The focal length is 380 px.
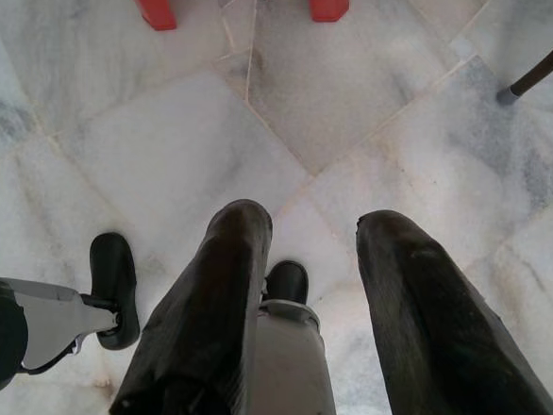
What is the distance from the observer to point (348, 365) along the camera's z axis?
2.065 feet

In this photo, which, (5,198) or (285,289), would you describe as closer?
(285,289)

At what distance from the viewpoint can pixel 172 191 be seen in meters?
0.651

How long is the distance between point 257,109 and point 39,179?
402 mm

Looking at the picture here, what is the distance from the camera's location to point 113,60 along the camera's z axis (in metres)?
0.654

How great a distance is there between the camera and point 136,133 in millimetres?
653

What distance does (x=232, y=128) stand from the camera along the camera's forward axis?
64.1 cm

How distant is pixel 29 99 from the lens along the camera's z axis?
0.666 metres

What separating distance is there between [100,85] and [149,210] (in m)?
0.234

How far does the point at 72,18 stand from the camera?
2.155 feet

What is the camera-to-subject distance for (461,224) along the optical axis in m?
0.622

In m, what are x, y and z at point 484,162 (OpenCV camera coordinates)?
(0.347, -0.075, 0.619)

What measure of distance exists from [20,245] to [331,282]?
0.548 metres

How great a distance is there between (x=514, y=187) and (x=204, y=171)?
1.711 ft

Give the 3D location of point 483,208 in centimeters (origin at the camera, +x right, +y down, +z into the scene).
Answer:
(34.4, 0.2, 62.0)

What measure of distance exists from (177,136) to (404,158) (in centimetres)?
38.4

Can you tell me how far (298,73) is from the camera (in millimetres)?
632

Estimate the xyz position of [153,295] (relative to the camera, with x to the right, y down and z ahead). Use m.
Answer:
(-0.213, 0.152, 0.657)

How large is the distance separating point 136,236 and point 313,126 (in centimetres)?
35.7
